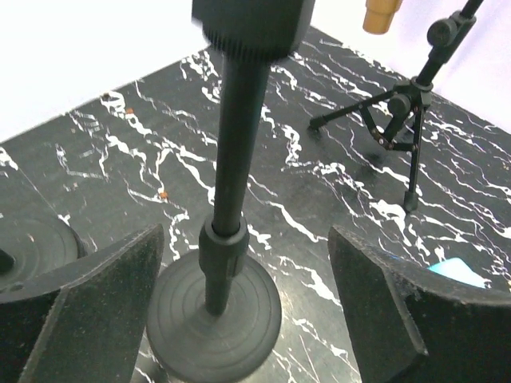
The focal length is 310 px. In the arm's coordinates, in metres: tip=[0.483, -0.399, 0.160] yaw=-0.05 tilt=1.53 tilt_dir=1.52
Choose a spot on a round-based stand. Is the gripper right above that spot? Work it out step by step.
Round-based stand: pixel (201, 347)
Where the gripper would land: (245, 232)
Offset right in the picture ≈ -0.018 m
Offset up in the picture ≈ -0.026 m
Picture right, in the arm's axes = (cos(yaw), sin(yaw)) = (cos(-0.05), sin(-0.05)) = (0.999, -0.050)
Picture up, in the arm's axes = (-sin(yaw), cos(yaw)) = (0.050, 0.999)
Move = offset right × picture right + offset up × picture up = -0.018 × (0.999, -0.050) + (-0.026) × (0.050, 0.999) = (-0.019, -0.025) m
Target = tip + move = (0.483, -0.399) + (-0.019, -0.025) = (0.464, -0.424) m
Distance to move = √((-0.019)² + (-0.025)²) = 0.031 m
Lined up (within 0.02 m)? 0.031 ≥ 0.02, so no
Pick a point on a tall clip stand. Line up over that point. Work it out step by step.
Tall clip stand: pixel (409, 97)
Where the gripper would land: (245, 232)
Offset right in the picture ≈ 0.167 m
Offset up in the picture ≈ 0.192 m
Picture right, in the arm's axes = (cos(yaw), sin(yaw)) = (cos(-0.05), sin(-0.05)) = (0.999, -0.050)
Picture up, in the arm's axes = (-sin(yaw), cos(yaw)) = (0.050, 0.999)
Move = offset right × picture right + offset up × picture up = 0.167 × (0.999, -0.050) + 0.192 × (0.050, 0.999) = (0.176, 0.183) m
Target = tip + move = (0.483, -0.399) + (0.176, 0.183) = (0.659, -0.216) m
Distance to move = √(0.176² + 0.183²) = 0.254 m
Already lined up (within 0.02 m)? 0.254 ≥ 0.02, so no
